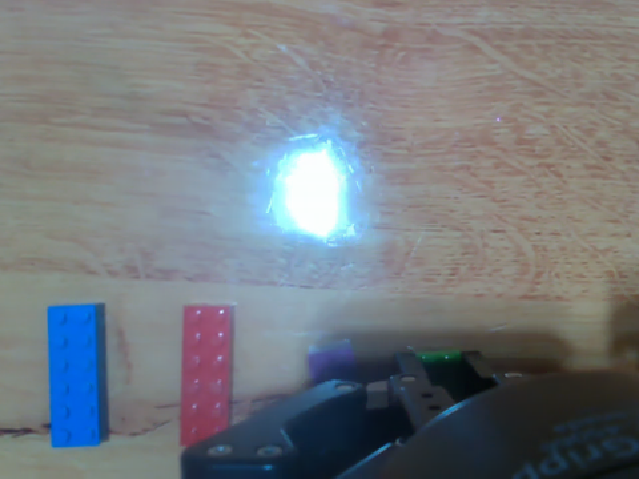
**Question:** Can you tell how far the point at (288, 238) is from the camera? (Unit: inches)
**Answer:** 8.7

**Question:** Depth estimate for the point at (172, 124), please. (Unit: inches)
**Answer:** 8.7

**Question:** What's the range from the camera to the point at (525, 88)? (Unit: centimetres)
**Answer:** 22.2

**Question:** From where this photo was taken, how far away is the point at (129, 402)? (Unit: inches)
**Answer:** 8.6

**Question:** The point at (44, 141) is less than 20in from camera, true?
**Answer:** Yes

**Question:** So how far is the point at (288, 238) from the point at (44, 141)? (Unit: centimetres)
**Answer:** 9.4

